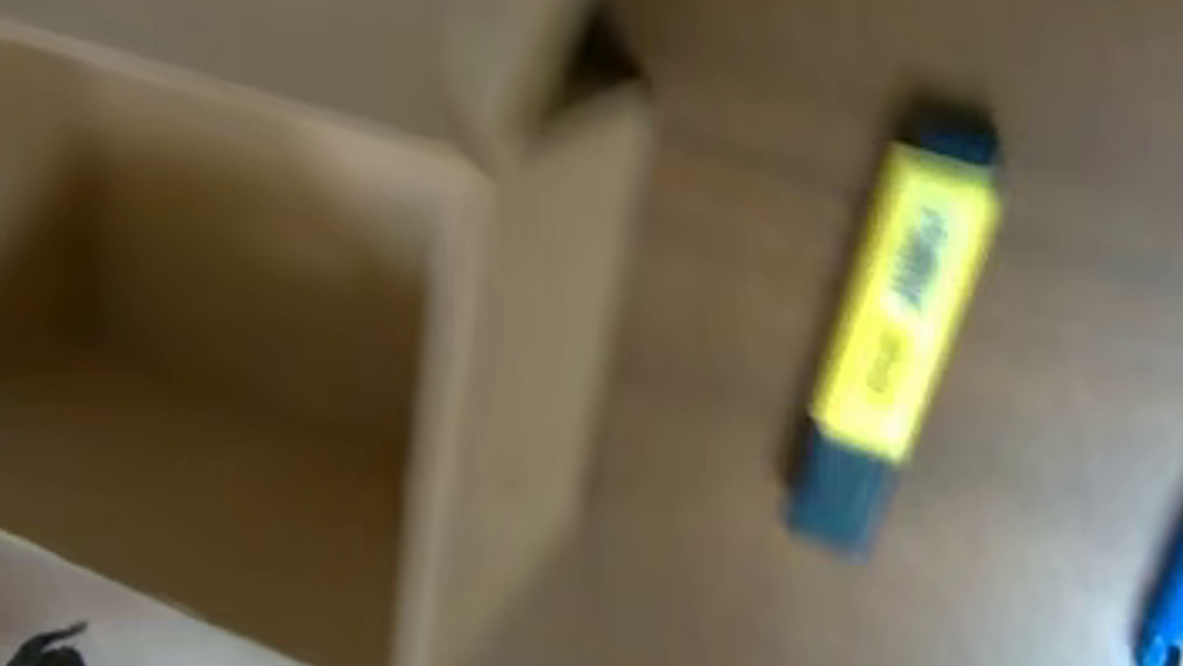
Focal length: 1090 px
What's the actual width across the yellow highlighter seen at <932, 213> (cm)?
Just about 2.7 cm.
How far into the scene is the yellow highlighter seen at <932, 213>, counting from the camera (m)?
It's 0.261 m away.
